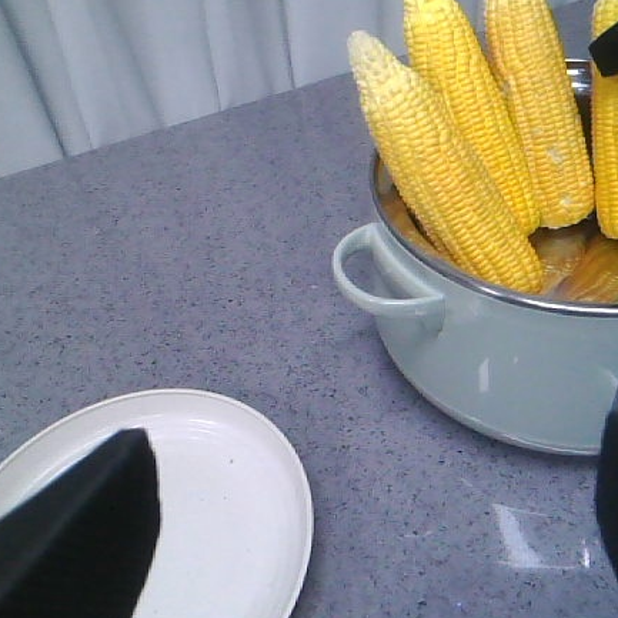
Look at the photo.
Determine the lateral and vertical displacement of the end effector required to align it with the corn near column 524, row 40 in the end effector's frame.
Move the gripper 3.7 inches to the right and 2.0 inches up.
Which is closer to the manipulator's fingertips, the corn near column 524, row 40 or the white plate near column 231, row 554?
Closest is the white plate.
